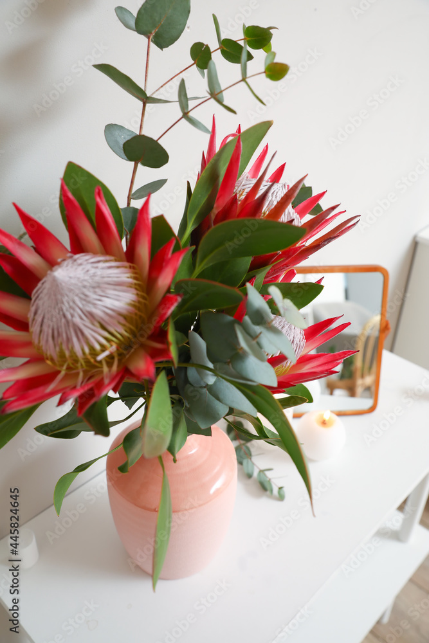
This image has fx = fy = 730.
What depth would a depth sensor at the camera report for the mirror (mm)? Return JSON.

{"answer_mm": 1386}

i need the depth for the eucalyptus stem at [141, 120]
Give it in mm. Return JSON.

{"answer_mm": 897}

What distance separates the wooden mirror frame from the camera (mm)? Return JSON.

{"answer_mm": 1383}

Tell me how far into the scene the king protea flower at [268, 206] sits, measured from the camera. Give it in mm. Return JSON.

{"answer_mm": 798}

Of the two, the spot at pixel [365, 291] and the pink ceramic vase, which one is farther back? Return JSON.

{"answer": "spot at pixel [365, 291]"}

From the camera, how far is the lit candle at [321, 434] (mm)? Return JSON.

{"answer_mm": 1206}

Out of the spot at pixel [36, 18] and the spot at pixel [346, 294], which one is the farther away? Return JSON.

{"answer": "spot at pixel [346, 294]"}

